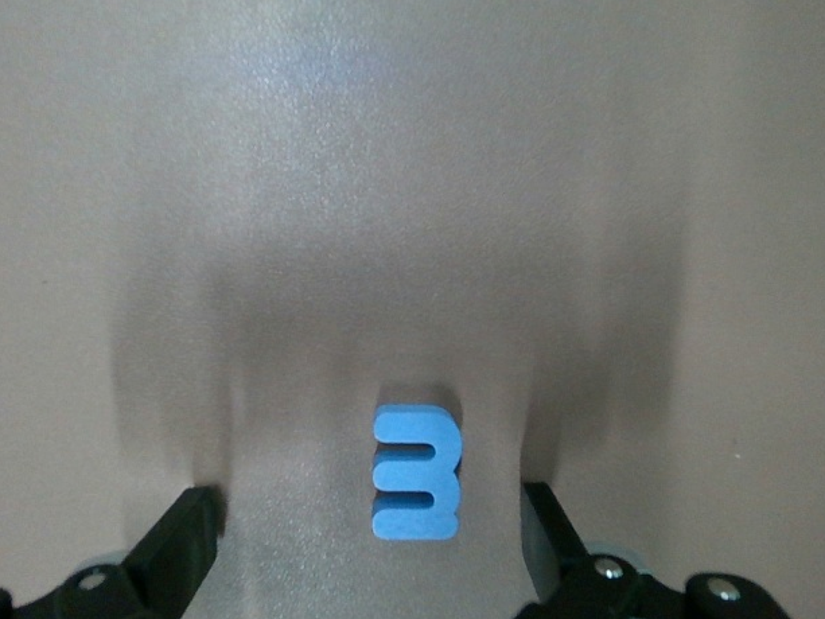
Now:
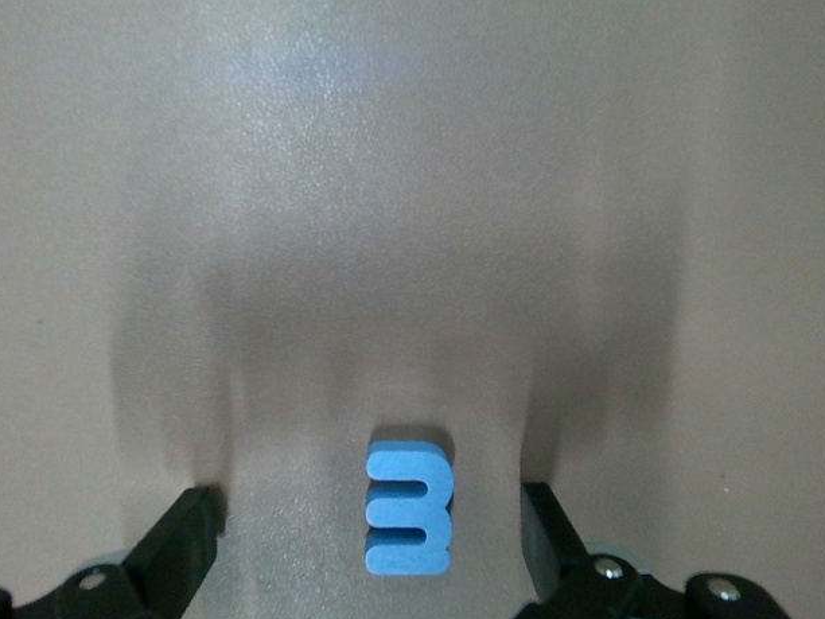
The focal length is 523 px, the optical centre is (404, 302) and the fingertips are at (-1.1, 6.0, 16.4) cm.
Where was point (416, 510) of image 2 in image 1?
[424, 474]
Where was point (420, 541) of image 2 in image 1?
[428, 505]
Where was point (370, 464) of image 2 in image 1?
[378, 427]
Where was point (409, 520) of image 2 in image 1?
[417, 483]
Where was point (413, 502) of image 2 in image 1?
[421, 465]
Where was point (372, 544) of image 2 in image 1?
[379, 508]
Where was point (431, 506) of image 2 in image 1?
[439, 470]
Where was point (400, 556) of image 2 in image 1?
[407, 520]
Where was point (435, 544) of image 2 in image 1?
[443, 508]
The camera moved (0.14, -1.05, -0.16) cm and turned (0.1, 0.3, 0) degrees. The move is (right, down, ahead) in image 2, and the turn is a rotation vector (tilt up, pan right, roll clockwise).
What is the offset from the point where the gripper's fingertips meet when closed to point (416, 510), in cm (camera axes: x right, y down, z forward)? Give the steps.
Same point in image 1: (424, 474)
Lens distortion: small
Without the rotation = (424, 474) rotated by (-0.1, -0.3, 0) degrees = (421, 475)
Parallax in y = 475 - 510 = -35 px
Pixels from centre = 475 - 302 = 173 px
Depth = (focal length · move down - pixels from centre · move ahead) / parallax = (523 · (-1.05) - 173 · (-0.16)) / (-35) = (-549.15 - (-27.68)) / (-35) = -521.47 / (-35) = 14.9 cm
Right of the camera = (x - centre x) · depth / focal length = (416 - 404) · 14.9 / 523 = 0.3 cm
Down from the camera = (y - centre y) · depth / focal length = (510 - 302) · 14.9 / 523 = 5.9 cm
From the fingertips = (right, down, depth) - fingertips = (0.3, 5.9, 14.9) - (-1.1, 6.0, 16.4) = (1.4, -0.1, -1.5) cm
Between the fingers? yes
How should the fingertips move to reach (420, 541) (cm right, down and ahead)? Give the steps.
Same point in image 1: (428, 505)
Lens distortion: small
Without the rotation = (428, 505) rotated by (-0.1, -0.3, 0) degrees = (425, 506)
Parallax in y = 506 - 541 = -35 px
Pixels from centre = 506 - 302 = 204 px
Depth = (focal length · move down - pixels from centre · move ahead) / parallax = (523 · (-1.05) - 204 · (-0.16)) / (-35) = (-549.15 - (-32.64)) / (-35) = -516.51 / (-35) = 14.8 cm
Right of the camera = (x - centre x) · depth / focal length = (420 - 404) · 14.8 / 523 = 0.5 cm
Down from the camera = (y - centre y) · depth / focal length = (541 - 302) · 14.8 / 523 = 6.8 cm
From the fingertips = (right, down, depth) - fingertips = (0.5, 6.8, 14.8) - (-1.1, 6.0, 16.4) = (1.6, 0.8, -1.6) cm
Between the fingers? yes
